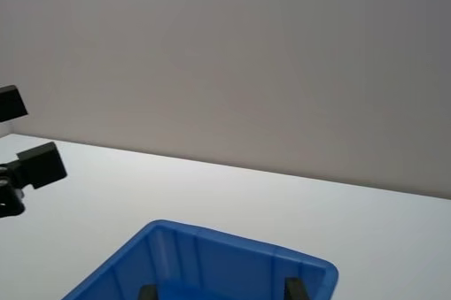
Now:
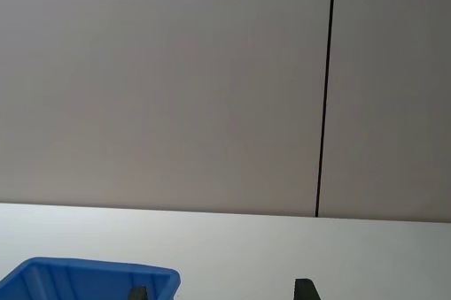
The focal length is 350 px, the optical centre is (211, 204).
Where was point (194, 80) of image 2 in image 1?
[360, 14]
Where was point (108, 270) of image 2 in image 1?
[244, 248]
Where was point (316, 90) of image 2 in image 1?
out of view
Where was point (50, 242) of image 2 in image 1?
[168, 197]
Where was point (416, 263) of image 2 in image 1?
out of view
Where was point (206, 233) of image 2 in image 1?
[345, 209]
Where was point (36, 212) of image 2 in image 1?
[153, 162]
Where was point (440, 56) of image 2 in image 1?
out of view
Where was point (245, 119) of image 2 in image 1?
[424, 69]
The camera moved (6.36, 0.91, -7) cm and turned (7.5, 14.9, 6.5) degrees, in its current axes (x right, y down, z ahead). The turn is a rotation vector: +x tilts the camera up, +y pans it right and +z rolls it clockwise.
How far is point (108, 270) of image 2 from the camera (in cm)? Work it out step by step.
Same point in image 1: (244, 248)
Lens distortion: small
Corrected for the turn = (244, 248) rotated by (-7.5, -14.9, -6.5) degrees = (160, 297)
Disparity in x = 160 − 108 = 52 px
Pixels from centre = 160 − 211 = -51 px
Depth = (focal length × move right − pixels from centre × move ahead) / disparity = (350 × 6.36 − (-51) × (-7)) / 52 = (2226 − 357) / 52 = 1869 / 52 = 35.9 cm
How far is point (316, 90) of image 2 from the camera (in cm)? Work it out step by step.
Same point in image 1: out of view, so can't triangulate
Estimated depth ≈ 49.0 cm
